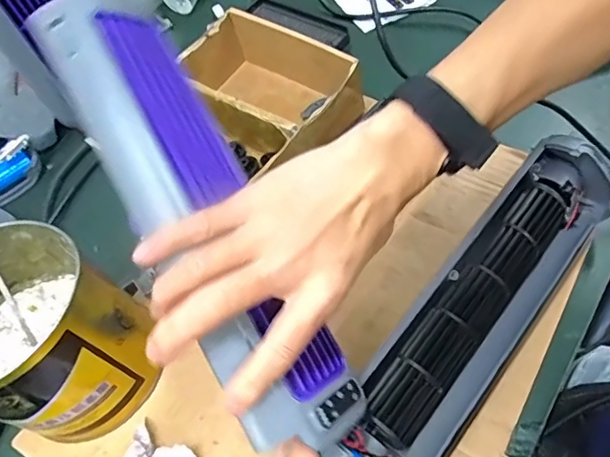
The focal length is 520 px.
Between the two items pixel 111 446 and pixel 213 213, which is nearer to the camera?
pixel 213 213

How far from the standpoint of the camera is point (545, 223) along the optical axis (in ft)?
1.27

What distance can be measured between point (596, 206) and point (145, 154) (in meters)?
0.36

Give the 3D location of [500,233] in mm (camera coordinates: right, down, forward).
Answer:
(146, 4, 378)

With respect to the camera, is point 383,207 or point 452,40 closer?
point 383,207

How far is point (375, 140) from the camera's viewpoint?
0.919ft

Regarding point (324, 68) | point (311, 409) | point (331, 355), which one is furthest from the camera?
point (324, 68)

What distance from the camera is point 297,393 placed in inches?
10.82

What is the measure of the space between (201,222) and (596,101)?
0.43m

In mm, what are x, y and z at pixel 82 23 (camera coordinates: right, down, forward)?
(-123, -114, 309)

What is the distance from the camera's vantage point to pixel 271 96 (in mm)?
572

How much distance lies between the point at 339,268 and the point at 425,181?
73 millimetres

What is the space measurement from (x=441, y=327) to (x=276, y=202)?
0.16m

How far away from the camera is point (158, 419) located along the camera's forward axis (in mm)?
408

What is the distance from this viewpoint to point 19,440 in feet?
1.39

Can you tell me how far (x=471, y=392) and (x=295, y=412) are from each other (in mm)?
160

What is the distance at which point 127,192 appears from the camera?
0.973ft

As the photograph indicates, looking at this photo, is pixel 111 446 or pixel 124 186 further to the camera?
pixel 111 446

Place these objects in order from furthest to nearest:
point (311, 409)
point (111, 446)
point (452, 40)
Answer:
point (452, 40) → point (111, 446) → point (311, 409)

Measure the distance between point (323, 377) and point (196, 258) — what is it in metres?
0.10

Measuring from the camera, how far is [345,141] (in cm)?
28.6

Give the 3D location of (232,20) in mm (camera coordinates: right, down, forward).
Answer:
(-74, -219, 565)

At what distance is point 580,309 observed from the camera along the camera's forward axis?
0.41 m
